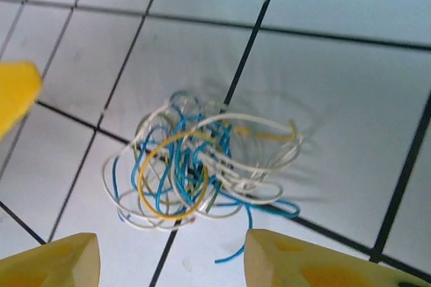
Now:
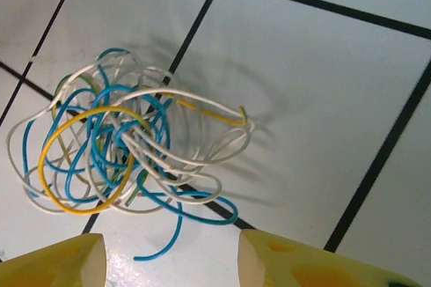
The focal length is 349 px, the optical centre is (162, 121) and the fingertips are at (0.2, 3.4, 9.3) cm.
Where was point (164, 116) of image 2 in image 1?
[228, 138]
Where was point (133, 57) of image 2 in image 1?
[194, 97]
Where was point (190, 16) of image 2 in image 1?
[235, 61]
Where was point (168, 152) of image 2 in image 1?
[238, 163]
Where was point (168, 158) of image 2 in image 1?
[237, 168]
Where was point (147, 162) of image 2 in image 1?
[221, 173]
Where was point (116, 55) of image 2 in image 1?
[183, 96]
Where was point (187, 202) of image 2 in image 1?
[254, 207]
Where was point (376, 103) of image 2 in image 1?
[400, 110]
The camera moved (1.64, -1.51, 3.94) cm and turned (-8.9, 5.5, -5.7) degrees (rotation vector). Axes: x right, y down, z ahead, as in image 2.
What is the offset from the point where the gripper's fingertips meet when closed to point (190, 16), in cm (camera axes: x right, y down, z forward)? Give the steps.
Match in image 1: (235, 61)
Lens distortion: small
Corrected for the turn = (235, 61) rotated by (8.9, -5.5, 5.7) degrees = (211, 11)
Parallax in x = 211 - 190 = 21 px
Pixels from centre = 211 - 162 = 49 px
Depth = (focal length * move right - pixels from centre * move ahead) / parallax = (349 * 1.64 - 49 * 3.94) / 21 = (572.36 - 193.06) / 21 = 379.3 / 21 = 18.1 cm
Right of the camera = (x - centre x) * depth / focal length = (190 - 162) * 18.1 / 349 = 1.5 cm
Down from the camera = (y - centre y) * depth / focal length = (16 - 121) * 18.1 / 349 = -5.4 cm
Offset = (right, down, depth) - fingertips = (1.5, -5.4, 18.1) - (0.2, 3.4, 9.3) = (1.3, -8.8, 8.8) cm
Between the fingers? no
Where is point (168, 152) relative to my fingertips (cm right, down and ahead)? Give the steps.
Match in image 1: (238, 163)
Lens distortion: small
Corrected for the turn = (238, 163) rotated by (8.9, -5.5, 5.7) degrees = (201, 114)
Parallax in y = 114 - 152 = -38 px
Pixels from centre = 114 - 121 = -7 px
Depth = (focal length * move down - pixels from centre * move ahead) / parallax = (349 * (-1.51) - (-7) * 3.94) / (-38) = (-526.99 - (-27.58)) / (-38) = -499.41 / (-38) = 13.1 cm
Right of the camera = (x - centre x) * depth / focal length = (168 - 162) * 13.1 / 349 = 0.2 cm
Down from the camera = (y - centre y) * depth / focal length = (152 - 121) * 13.1 / 349 = 1.2 cm
Offset = (right, down, depth) - fingertips = (0.2, 1.2, 13.1) - (0.2, 3.4, 9.3) = (0.0, -2.2, 3.8) cm
Between the fingers? no
